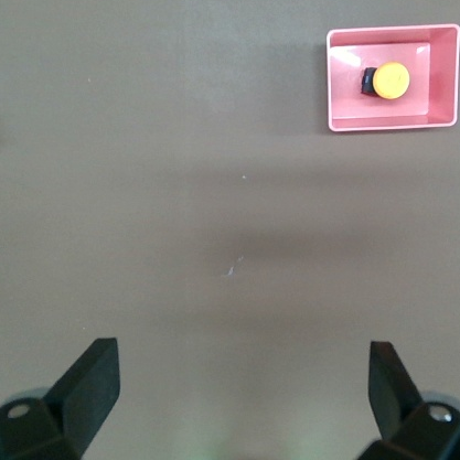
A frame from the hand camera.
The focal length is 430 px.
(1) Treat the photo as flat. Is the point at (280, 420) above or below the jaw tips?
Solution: below
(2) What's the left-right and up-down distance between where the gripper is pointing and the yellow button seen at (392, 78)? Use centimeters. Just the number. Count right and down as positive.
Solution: +13.8, -15.1
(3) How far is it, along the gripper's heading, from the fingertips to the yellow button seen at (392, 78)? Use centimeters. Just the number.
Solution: 31.1
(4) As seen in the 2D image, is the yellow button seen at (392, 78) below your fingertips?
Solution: no
